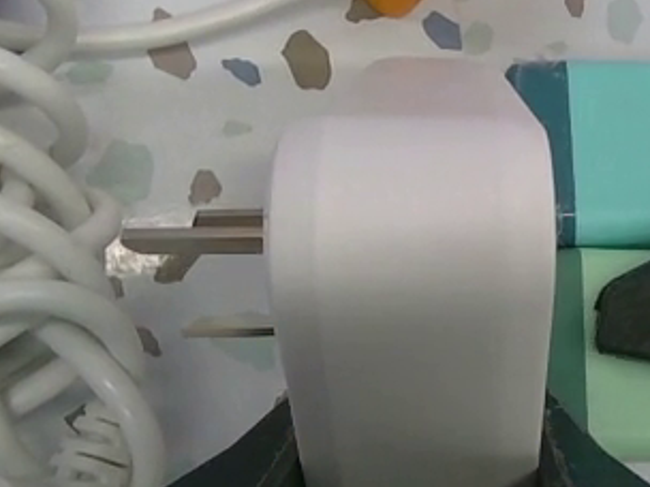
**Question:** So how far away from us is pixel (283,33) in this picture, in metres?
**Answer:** 0.261 m

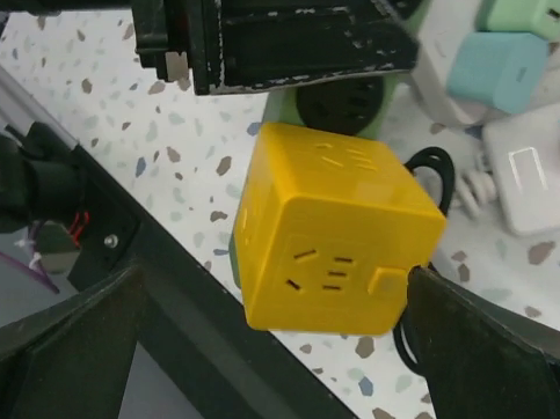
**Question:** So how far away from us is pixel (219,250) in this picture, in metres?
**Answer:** 0.428 m

